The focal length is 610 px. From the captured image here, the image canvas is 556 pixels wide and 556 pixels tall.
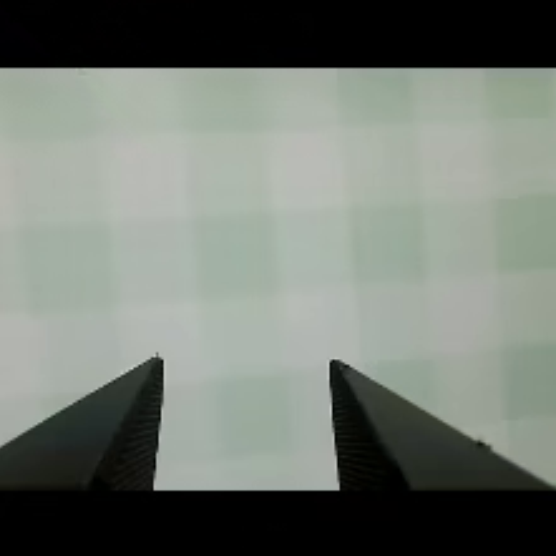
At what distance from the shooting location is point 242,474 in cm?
29.6

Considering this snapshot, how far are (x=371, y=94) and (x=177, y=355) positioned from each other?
0.161m

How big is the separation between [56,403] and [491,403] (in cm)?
22.1

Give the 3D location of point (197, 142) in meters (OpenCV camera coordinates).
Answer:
(-0.038, -0.065, 0.287)

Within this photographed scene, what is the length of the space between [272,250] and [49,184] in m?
0.108

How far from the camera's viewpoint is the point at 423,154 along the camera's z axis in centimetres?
31.2

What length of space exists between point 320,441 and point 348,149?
0.482 feet

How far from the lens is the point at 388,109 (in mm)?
307

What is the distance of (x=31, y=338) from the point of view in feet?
0.896

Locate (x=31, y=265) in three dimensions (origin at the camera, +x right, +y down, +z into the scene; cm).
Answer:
(-11.2, -0.6, 27.2)

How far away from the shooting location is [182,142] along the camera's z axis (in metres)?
0.286

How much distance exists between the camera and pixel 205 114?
0.944ft

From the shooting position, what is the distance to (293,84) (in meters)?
0.297

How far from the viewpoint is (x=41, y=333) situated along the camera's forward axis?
274mm

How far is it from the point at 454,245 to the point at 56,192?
0.649 ft

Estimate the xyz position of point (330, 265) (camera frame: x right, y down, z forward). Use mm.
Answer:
(26, -6, 302)

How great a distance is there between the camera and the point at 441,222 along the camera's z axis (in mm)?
314

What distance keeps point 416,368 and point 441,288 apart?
44 mm
